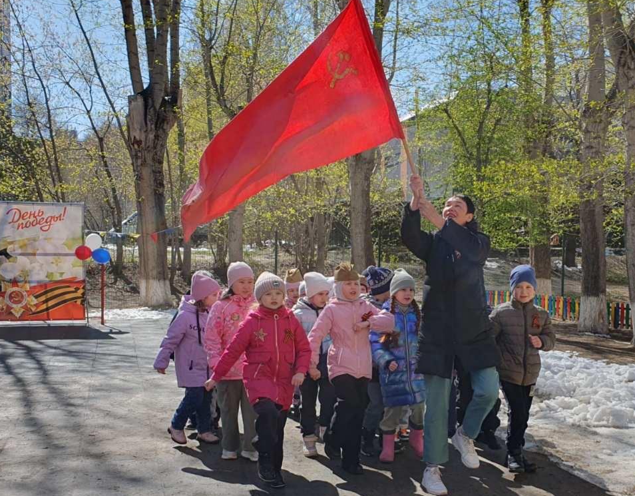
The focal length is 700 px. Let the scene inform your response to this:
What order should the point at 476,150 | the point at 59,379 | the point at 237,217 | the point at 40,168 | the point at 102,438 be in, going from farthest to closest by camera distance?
the point at 40,168 → the point at 237,217 → the point at 476,150 → the point at 59,379 → the point at 102,438

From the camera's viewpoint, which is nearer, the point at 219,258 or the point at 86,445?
the point at 86,445

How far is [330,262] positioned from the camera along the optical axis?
2865 centimetres

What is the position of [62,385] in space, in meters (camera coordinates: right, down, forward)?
(-3.04, 1.63, 8.30)

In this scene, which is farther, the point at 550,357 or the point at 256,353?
the point at 550,357

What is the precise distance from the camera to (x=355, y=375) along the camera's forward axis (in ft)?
17.8

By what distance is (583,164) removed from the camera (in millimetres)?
12590

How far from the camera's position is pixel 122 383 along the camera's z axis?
27.7 feet

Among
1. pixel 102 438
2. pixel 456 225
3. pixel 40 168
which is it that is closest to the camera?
pixel 456 225

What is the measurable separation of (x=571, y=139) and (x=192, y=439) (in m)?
14.7

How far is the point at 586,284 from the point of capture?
1513 cm

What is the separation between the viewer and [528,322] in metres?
5.45

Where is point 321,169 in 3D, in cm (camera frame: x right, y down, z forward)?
(13, -271, 2397)

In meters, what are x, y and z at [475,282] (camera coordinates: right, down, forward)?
(1.10, 0.24, 4.84)

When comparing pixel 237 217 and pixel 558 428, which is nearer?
pixel 558 428

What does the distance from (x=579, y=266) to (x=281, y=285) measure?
30.1 metres

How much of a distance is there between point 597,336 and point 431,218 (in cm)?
1135

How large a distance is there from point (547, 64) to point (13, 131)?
901 inches

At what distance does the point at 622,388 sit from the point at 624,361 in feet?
11.5

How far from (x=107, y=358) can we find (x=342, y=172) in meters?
15.2

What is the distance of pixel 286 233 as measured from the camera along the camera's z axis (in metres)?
28.7

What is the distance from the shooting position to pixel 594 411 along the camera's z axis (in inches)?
272

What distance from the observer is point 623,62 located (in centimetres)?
1157
